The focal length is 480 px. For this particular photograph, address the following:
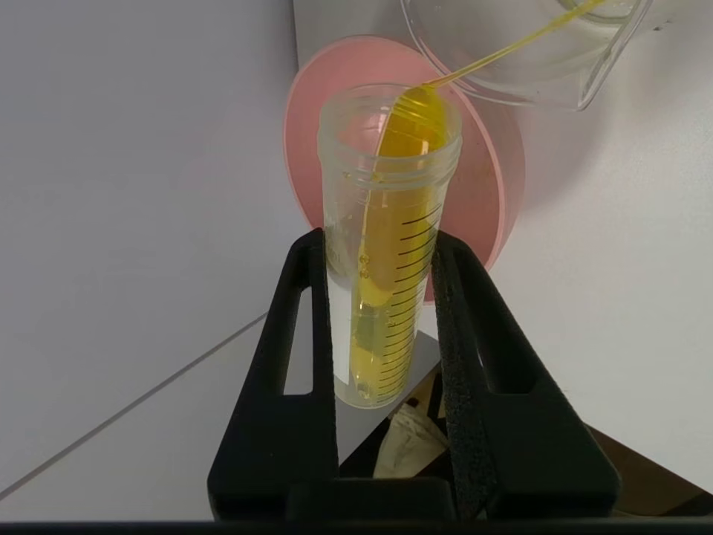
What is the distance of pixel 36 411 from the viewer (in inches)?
11.89

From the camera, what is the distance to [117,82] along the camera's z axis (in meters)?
0.267

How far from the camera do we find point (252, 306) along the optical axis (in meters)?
0.427

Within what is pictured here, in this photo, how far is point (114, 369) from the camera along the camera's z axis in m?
0.337

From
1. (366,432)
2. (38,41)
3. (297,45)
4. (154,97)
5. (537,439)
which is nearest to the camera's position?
(537,439)

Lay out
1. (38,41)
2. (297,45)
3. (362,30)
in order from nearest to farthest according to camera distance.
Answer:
(38,41), (362,30), (297,45)

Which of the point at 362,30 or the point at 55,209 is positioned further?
the point at 362,30

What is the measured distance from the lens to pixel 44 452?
1.037 ft

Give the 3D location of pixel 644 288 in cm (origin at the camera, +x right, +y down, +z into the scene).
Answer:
(16.3, 1.2, 27.6)

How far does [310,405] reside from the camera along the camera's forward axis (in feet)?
0.255

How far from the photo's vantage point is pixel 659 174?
0.797ft

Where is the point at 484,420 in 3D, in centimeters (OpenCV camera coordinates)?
(2.0, 2.3, 7.4)

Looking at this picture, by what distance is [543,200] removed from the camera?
0.958 ft

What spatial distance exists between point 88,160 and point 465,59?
226mm

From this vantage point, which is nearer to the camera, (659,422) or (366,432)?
(659,422)

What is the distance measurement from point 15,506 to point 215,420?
0.163 meters

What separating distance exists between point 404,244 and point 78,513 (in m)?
0.381

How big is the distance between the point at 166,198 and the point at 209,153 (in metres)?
0.044

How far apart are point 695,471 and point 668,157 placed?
20.5 cm

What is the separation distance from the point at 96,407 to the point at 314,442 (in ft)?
1.077

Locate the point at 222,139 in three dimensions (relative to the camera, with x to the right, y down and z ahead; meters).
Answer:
(-0.096, -0.091, 0.337)

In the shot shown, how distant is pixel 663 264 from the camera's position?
0.262 m

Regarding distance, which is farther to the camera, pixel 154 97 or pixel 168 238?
pixel 168 238
